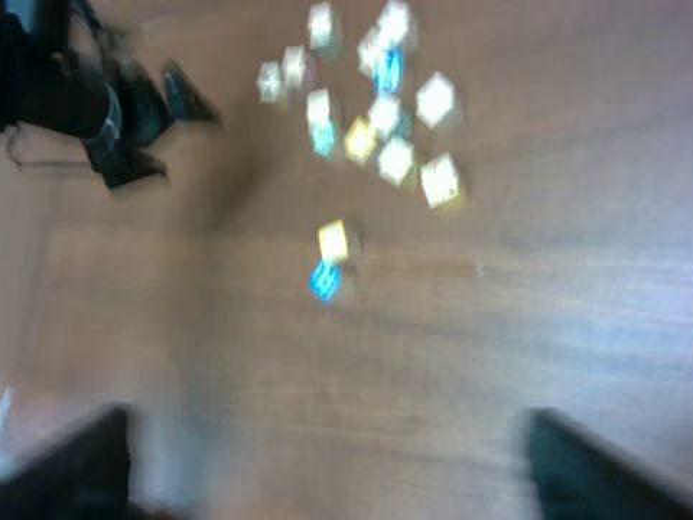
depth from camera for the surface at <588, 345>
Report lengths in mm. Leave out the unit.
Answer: 365
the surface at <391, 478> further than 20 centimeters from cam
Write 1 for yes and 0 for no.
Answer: 1
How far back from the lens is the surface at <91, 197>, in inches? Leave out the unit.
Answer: 33.0
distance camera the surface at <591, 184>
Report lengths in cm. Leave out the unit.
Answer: 38.7
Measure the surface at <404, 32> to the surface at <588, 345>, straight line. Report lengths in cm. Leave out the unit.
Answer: 35.6
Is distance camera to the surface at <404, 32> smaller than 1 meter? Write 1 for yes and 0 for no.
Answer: 1
